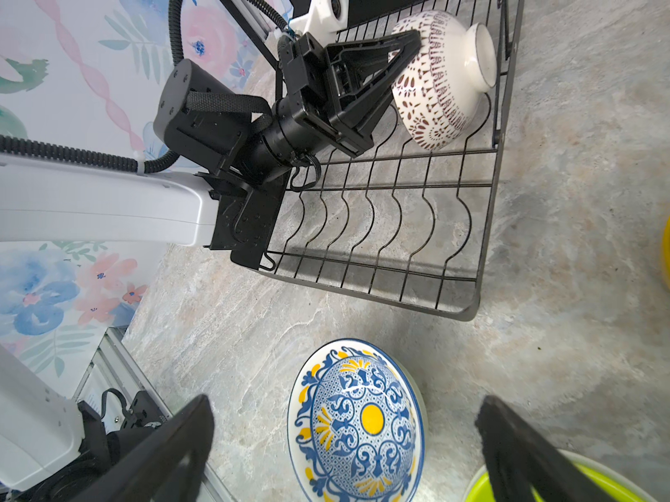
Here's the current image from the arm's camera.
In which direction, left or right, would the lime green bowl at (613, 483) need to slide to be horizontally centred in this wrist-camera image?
left
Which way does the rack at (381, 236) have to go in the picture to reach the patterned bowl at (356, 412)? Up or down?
down
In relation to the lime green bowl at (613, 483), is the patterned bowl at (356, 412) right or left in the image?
left
